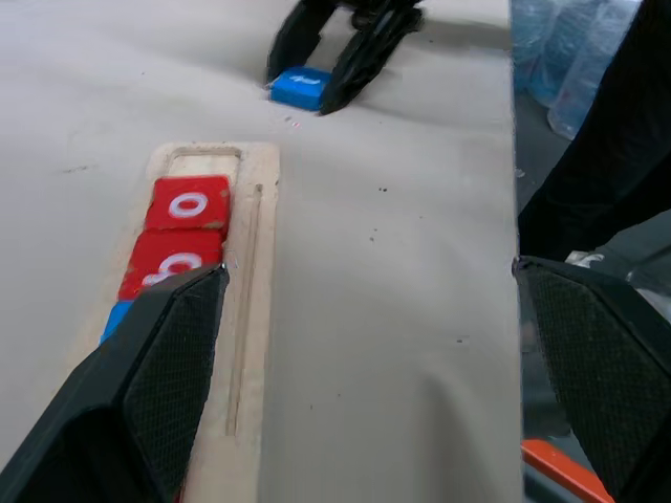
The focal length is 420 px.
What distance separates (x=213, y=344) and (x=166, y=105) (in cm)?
18.2

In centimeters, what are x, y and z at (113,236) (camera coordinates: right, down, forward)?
(-9.0, -0.6, 16.4)

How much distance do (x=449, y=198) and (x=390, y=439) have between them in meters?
0.113

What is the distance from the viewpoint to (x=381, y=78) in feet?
0.853

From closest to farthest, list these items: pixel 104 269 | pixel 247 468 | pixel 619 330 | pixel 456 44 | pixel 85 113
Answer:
pixel 619 330 < pixel 247 468 < pixel 104 269 < pixel 85 113 < pixel 456 44

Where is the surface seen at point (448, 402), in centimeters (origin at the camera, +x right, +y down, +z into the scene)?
(3.5, 4.7, 12.8)

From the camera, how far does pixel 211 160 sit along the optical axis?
197mm

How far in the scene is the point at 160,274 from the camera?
0.464ft

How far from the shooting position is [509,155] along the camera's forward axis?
216 millimetres

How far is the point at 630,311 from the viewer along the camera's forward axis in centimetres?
6.8

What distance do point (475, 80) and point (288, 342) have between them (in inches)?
8.73

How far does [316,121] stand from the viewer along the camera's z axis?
0.737 ft

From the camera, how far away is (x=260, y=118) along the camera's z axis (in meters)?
0.223

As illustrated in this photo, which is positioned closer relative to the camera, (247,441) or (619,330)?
(619,330)

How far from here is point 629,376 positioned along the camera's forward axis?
0.064 meters

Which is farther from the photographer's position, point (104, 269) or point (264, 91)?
point (264, 91)

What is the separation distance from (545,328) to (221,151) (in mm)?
166

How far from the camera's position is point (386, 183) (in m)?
0.194

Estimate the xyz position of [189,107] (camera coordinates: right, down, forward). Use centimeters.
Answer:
(-8.2, -8.1, 22.7)

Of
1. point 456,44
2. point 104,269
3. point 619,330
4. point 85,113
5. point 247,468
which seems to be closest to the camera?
point 619,330

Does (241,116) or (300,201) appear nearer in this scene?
(300,201)

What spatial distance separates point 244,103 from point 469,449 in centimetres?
20.4

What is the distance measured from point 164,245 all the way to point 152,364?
96 millimetres
